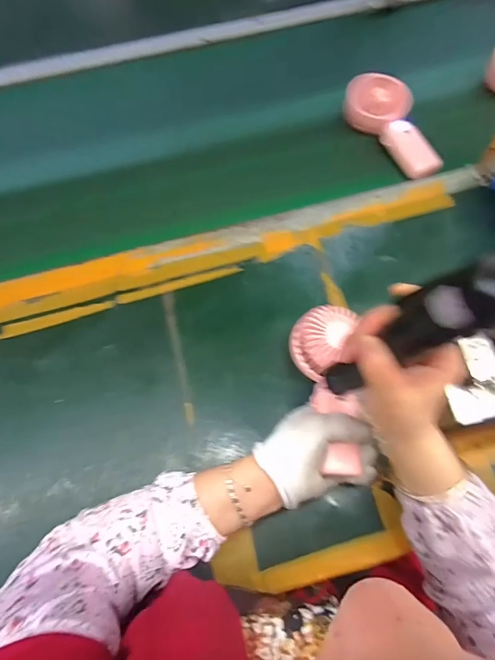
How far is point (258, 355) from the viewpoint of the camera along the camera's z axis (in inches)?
18.15

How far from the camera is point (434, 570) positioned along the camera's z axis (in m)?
0.335

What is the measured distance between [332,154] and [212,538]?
0.593 m

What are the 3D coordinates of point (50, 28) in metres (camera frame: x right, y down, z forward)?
(-0.447, -0.684, 0.842)

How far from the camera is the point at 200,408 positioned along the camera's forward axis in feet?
1.441

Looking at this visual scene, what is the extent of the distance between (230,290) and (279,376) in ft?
0.431

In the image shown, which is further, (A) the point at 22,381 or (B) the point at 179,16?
(B) the point at 179,16

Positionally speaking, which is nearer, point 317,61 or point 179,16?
point 317,61

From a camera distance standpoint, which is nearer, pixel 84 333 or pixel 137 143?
pixel 84 333

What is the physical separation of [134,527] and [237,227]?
390mm

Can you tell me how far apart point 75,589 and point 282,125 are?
2.250 feet

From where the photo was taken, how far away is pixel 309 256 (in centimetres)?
50.6

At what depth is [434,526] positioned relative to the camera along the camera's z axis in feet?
1.060

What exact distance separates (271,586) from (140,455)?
0.635 feet

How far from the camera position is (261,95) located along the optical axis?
2.128 ft

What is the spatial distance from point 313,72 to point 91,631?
760 mm

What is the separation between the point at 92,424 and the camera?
447 mm

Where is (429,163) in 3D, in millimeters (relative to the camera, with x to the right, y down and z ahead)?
(265, -243, 540)

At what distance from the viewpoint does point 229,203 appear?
71.7cm

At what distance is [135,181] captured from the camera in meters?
0.673

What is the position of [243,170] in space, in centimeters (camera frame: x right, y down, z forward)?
(-0.8, -29.6, 68.9)

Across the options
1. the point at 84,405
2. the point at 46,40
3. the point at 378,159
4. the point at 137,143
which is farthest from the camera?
the point at 46,40

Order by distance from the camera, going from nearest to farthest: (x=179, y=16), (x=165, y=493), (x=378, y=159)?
(x=165, y=493), (x=378, y=159), (x=179, y=16)
